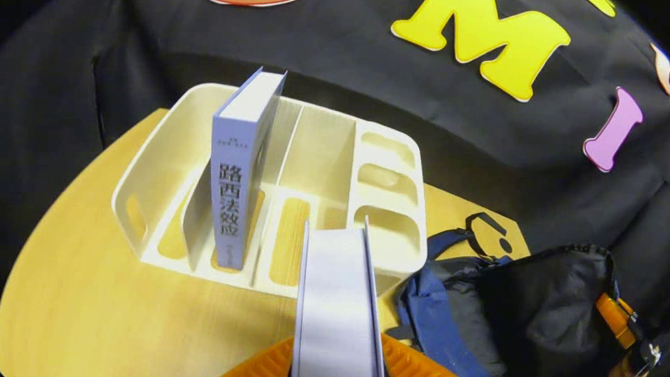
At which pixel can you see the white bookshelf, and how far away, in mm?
[308,175], 440 mm

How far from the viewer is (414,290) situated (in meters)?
0.349

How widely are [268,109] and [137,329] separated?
315 mm

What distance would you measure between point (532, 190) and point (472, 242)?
29.1 centimetres

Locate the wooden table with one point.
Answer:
(83, 317)

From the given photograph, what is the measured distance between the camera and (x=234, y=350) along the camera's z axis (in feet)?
0.745

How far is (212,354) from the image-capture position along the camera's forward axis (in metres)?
0.213

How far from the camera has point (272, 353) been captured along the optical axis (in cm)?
10.1

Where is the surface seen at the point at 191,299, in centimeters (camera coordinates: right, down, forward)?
(-17.6, 14.4, 25.7)

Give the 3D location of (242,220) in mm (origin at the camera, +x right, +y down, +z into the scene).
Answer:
(-95, 35, 257)

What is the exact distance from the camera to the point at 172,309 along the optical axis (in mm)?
239

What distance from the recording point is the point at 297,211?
425 millimetres

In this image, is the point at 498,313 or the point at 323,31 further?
the point at 323,31

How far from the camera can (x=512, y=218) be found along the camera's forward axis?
69.0 cm

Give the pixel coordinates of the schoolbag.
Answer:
(517, 317)

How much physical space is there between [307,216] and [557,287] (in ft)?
1.415

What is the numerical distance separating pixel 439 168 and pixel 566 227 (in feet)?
1.432

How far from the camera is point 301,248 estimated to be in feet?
1.215

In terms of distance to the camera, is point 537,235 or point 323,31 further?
point 537,235

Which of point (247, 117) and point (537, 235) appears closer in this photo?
point (247, 117)
